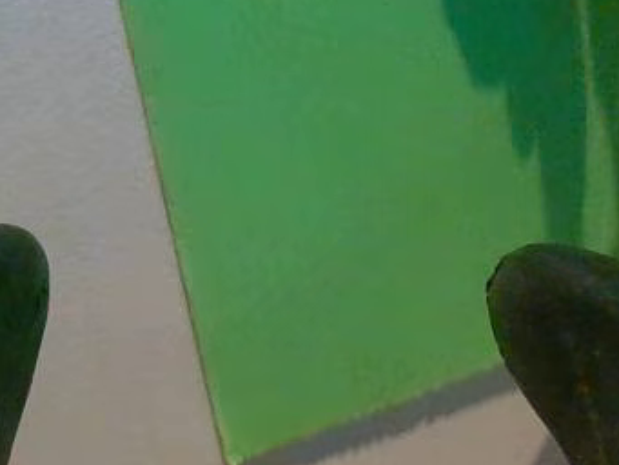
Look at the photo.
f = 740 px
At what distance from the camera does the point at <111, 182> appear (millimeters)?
Depth: 215 millimeters.
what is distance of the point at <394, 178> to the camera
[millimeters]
Maybe 251 millimeters.
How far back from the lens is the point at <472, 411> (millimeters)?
318 millimeters, roughly.
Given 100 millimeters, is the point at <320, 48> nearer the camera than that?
no
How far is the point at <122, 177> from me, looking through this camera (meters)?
I'd estimate 0.215 meters.
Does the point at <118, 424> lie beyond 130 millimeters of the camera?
yes
